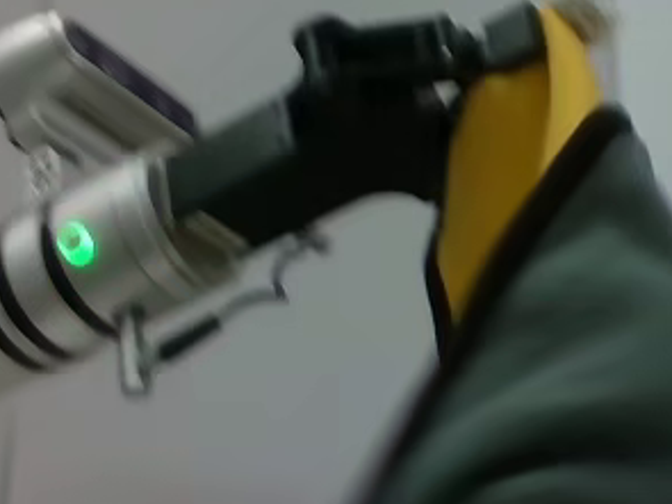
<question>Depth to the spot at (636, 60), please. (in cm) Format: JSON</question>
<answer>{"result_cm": 91.1}</answer>
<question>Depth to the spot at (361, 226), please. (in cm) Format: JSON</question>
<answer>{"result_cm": 81.8}</answer>
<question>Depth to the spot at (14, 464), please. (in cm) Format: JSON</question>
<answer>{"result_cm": 70.2}</answer>
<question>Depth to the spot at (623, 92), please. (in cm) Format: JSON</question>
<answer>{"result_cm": 93.3}</answer>
